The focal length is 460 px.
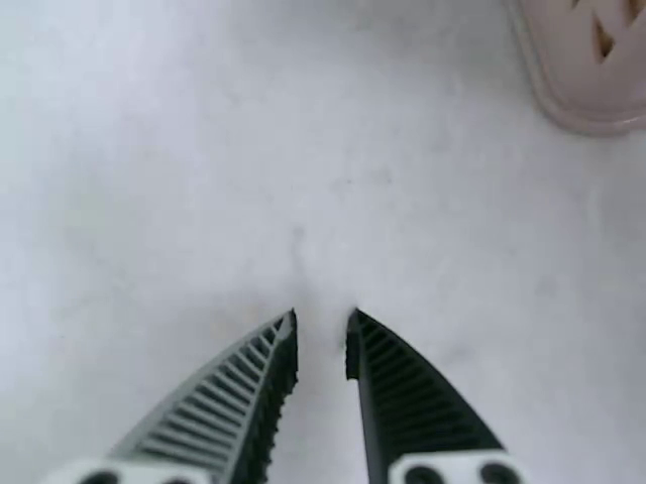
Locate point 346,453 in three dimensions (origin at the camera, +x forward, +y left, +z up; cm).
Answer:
(15.9, -1.1, -7.4)

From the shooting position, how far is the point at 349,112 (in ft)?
0.54

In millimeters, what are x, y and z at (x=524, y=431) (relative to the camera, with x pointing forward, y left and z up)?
(153, -70, -64)

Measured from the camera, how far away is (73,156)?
177mm

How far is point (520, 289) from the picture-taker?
156 millimetres

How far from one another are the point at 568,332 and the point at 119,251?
161mm

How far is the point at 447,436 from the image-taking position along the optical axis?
0.09 metres

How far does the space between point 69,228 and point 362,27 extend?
0.435ft

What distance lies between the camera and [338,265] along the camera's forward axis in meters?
0.16

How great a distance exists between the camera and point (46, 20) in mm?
181

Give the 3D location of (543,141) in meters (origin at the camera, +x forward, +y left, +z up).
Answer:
(0.156, -0.078, 0.033)

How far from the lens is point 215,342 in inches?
6.49

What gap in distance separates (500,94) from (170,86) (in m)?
0.12

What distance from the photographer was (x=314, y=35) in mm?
168

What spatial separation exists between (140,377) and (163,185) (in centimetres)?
7.1

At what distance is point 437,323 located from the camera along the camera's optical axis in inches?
6.23

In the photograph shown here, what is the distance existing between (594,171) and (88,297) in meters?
0.18

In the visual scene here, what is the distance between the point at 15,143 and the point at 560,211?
0.20 metres
